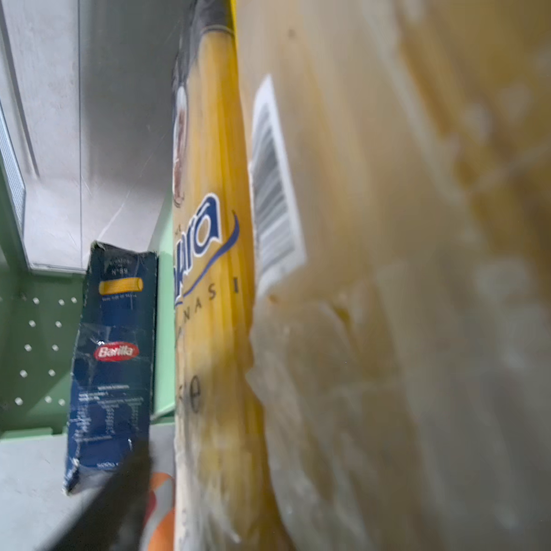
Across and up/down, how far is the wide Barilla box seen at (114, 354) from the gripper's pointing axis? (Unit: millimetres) left by 107, down by 91
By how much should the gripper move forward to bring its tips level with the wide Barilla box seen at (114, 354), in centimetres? 15.1
